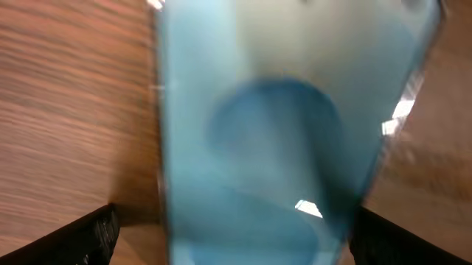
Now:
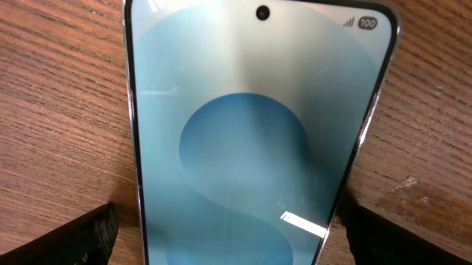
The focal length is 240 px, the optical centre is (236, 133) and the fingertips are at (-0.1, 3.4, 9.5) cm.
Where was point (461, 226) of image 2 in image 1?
[452, 180]
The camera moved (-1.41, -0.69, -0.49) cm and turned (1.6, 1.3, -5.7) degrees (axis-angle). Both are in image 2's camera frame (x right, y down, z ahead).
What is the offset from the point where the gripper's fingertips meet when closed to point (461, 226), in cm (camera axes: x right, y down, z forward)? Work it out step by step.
Match in image 1: (452, 180)
Lens distortion: small
Corrected for the turn = (452, 180) rotated by (-1.6, -1.3, 5.7) degrees = (438, 207)
Parallax in x = 438 − 461 = -23 px
Pixels from centre = 438 − 236 = 202 px
Depth = (focal length × move right − pixels from centre × move ahead) / parallax = (240 × (-1.41) − 202 × (-0.49)) / (-23) = (-338.4 − (-98.98)) / (-23) = -239.42 / (-23) = 10.4 cm
Right of the camera ≈ 9.9 cm
Down from the camera ≈ 4.1 cm
Offset = (right, down, depth) − fingertips = (9.9, 4.1, 10.4) − (-0.1, 3.4, 9.5) = (10.0, 0.7, 0.9) cm
Between the fingers? no
